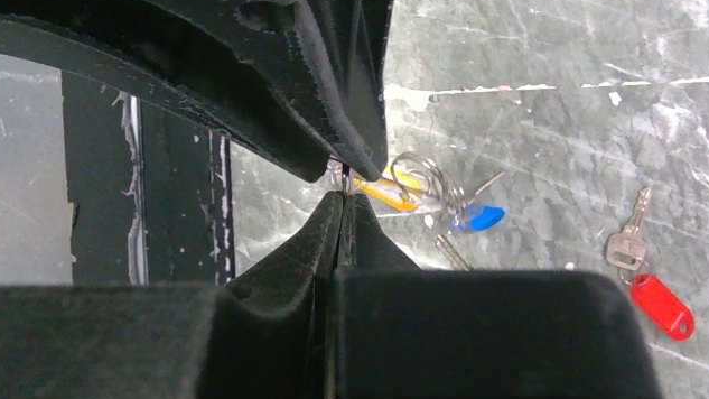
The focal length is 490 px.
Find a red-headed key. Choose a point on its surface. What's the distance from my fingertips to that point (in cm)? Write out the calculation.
Where the fingertips would meet: pixel (347, 203), depth ≈ 14.9 cm
Red-headed key: pixel (665, 309), depth ≈ 30.1 cm
Ahead = object depth − fingertip depth = 30.1 − 14.9 = 15.2 cm
Right of the fingertips ≈ 19.3 cm
Down from the fingertips ≈ 8.6 cm
Total distance = √(ahead² + right² + down²) = √(15.2² + 19.3² + 8.6²) = 26.0 cm
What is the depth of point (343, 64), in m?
0.10
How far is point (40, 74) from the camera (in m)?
0.34
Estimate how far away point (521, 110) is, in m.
0.31
